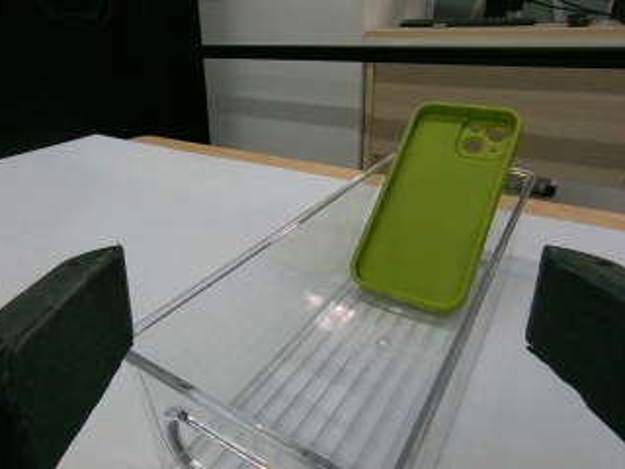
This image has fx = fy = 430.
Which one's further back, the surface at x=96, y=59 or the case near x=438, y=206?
surface at x=96, y=59
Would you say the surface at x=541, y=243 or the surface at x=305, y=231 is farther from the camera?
surface at x=541, y=243
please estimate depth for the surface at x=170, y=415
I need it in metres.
0.138
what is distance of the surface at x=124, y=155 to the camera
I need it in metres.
0.589
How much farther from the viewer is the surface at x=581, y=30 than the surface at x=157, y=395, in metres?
1.014
